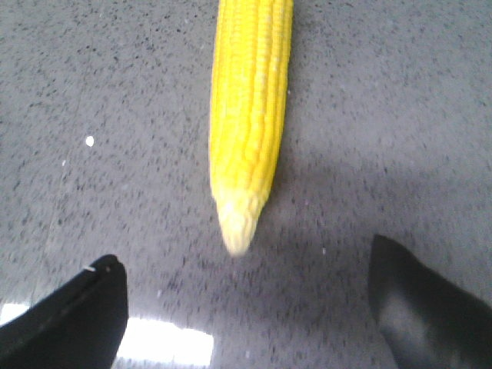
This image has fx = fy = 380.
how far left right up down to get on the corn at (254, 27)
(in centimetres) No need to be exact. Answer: 0 cm right and 7 cm up
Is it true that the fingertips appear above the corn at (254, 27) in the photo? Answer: no
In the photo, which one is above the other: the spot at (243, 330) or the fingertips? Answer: the fingertips
